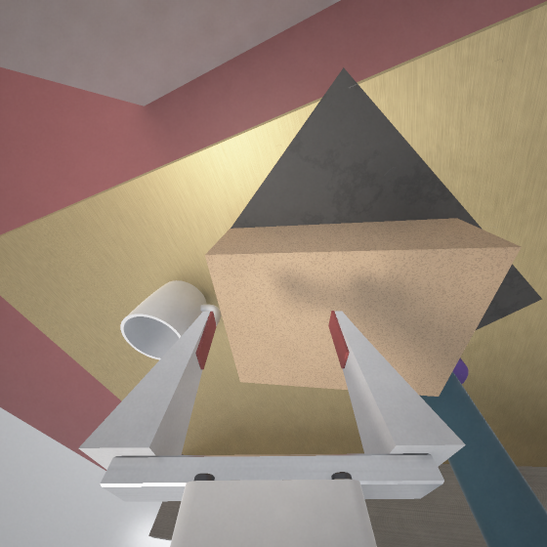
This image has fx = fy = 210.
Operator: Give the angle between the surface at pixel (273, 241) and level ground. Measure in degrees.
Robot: 90
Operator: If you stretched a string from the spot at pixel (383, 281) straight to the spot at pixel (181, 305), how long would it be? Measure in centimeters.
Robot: 22.5
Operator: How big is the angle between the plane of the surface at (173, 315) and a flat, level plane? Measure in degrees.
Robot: 89
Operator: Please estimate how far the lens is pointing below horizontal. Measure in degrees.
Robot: 58
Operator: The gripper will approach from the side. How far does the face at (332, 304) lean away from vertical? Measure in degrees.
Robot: 90
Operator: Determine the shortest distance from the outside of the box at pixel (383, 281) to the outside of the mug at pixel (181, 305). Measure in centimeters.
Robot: 2.2
